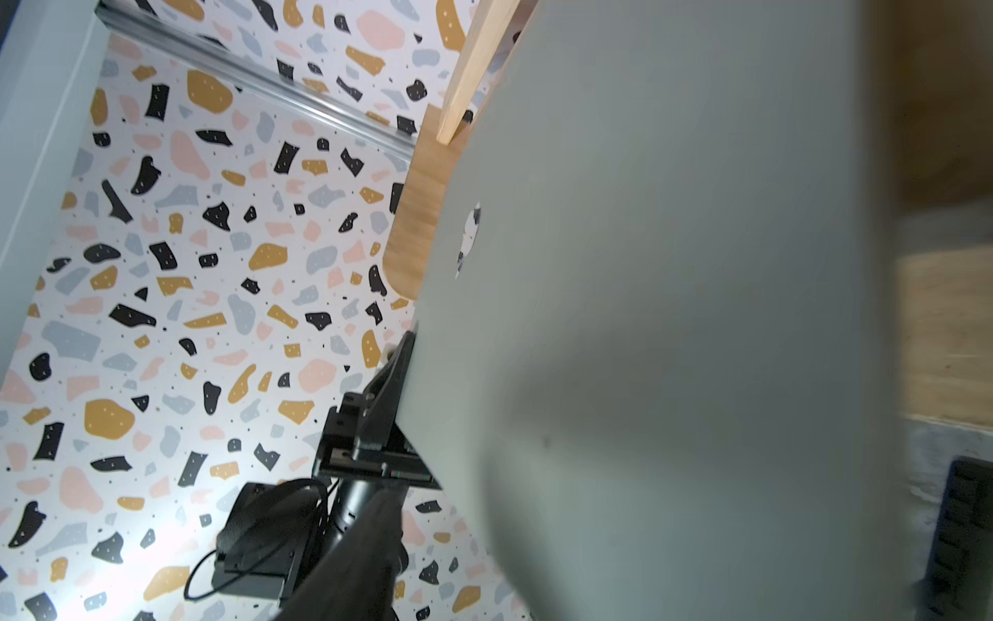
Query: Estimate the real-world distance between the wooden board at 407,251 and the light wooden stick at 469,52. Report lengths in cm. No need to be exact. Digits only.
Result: 18
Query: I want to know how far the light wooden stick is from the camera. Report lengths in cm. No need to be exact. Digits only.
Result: 27
